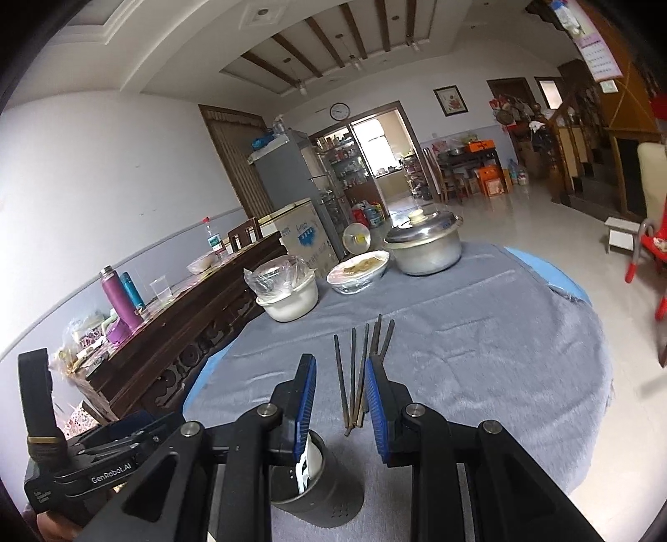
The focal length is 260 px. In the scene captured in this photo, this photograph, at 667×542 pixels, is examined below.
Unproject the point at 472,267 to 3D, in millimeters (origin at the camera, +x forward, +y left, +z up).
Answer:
(535, -314, 63)

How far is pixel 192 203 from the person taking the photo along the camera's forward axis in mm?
1902

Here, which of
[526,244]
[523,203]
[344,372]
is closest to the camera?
[344,372]

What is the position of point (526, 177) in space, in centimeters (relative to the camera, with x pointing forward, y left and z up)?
(315.2, -321.0, 198.1)

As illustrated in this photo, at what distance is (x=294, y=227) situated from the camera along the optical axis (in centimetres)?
216.5

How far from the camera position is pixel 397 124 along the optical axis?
12.868 feet

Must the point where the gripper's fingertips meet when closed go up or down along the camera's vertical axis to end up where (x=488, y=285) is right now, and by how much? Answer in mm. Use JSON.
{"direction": "up", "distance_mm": 54}

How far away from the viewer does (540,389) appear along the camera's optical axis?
0.217 metres

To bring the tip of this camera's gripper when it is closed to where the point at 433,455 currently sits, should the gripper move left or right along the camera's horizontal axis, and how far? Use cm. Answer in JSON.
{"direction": "right", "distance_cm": 2.5}

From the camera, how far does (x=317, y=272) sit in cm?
237.9

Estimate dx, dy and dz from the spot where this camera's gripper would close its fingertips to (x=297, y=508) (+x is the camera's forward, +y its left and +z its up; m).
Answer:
(0.021, 0.033, -0.135)

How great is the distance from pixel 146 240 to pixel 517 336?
200.8cm

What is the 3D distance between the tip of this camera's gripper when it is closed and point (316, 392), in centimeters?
29.6

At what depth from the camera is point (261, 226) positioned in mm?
1804

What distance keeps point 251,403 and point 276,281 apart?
318 mm

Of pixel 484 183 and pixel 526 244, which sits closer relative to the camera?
pixel 526 244

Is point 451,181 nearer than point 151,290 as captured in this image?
No

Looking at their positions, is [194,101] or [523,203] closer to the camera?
[194,101]

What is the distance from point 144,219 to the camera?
1.410 m

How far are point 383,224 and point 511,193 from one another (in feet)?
7.265

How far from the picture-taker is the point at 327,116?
12.967ft

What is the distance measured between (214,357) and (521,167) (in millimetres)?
5034

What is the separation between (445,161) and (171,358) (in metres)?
4.335

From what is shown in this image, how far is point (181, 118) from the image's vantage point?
5.913 feet

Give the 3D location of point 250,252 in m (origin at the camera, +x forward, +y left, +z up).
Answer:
(0.943, 0.337, 0.162)

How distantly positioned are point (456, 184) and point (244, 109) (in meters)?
3.608

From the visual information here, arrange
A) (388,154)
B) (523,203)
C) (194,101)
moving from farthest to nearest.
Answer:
(388,154)
(523,203)
(194,101)
